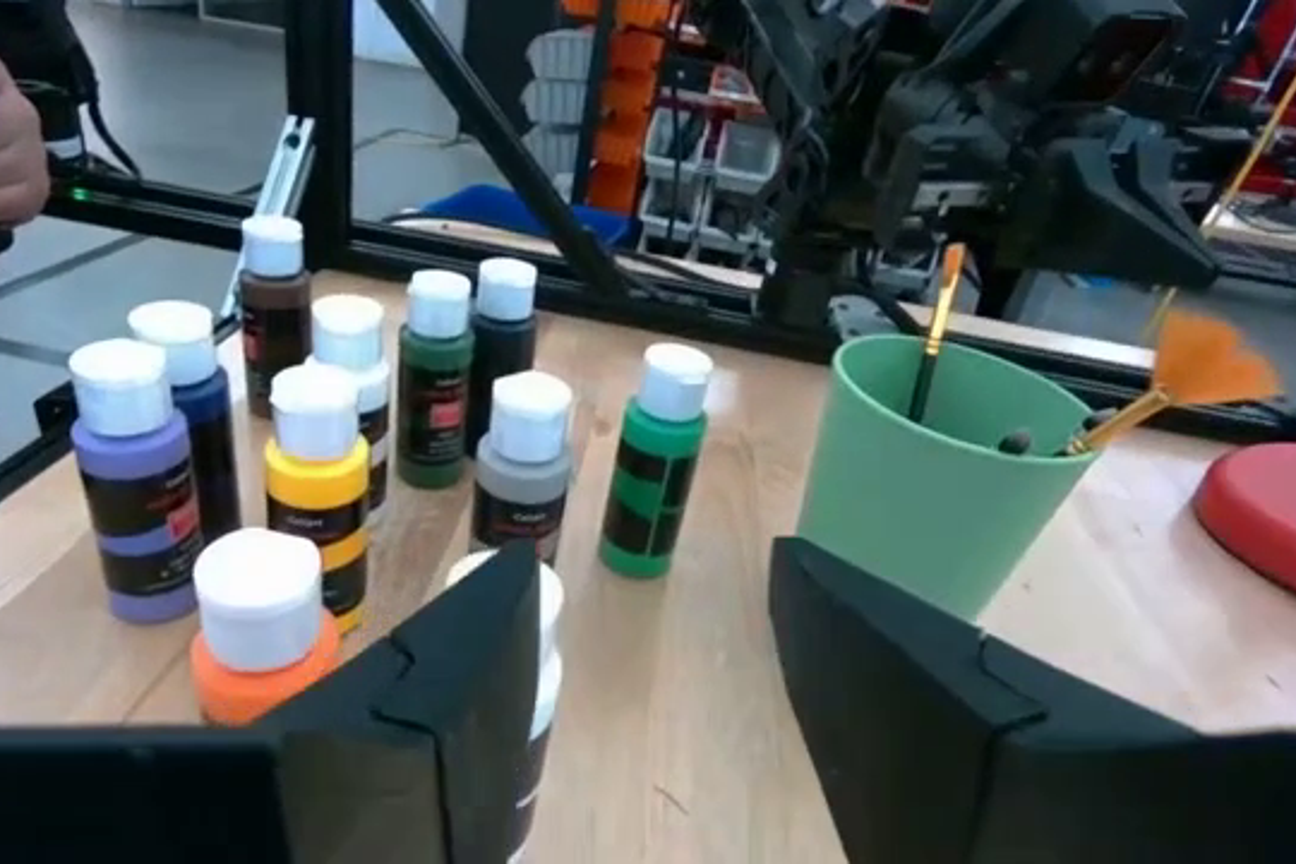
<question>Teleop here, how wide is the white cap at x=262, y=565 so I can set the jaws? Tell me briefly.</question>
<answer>I'd put it at 2.5 cm.</answer>
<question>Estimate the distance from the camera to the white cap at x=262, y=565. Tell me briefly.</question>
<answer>Depth: 17.3 cm.</answer>
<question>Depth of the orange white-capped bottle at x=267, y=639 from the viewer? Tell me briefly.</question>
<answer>That's 17.0 cm.</answer>
